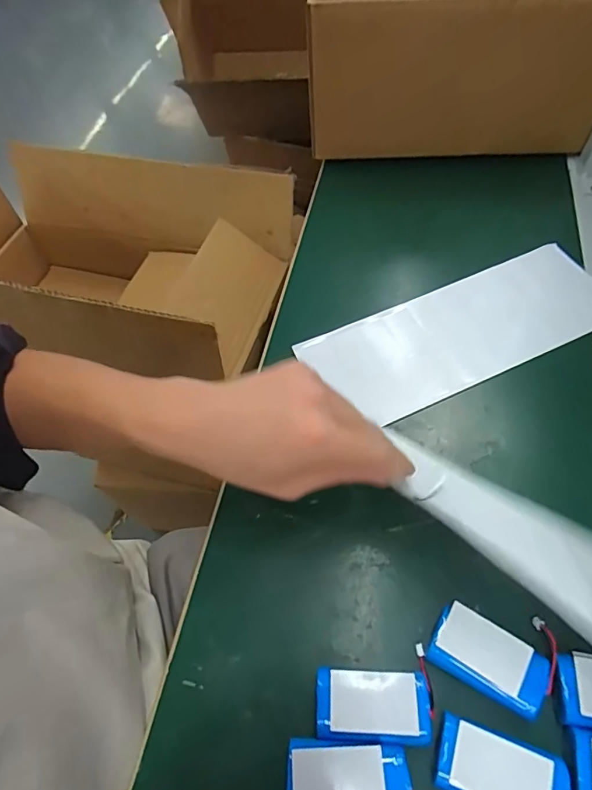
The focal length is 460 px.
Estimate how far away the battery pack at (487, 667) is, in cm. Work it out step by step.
Opposite edges: (435, 627), (547, 695)
Physical size ≈ 8.1 cm
Size in the image = √((547 − 435)² + (695 − 627)²) = 131 px
Distance from the camera = focal length × physical size / size in the image = 460 × 8.1 / 131 = 28.4 cm
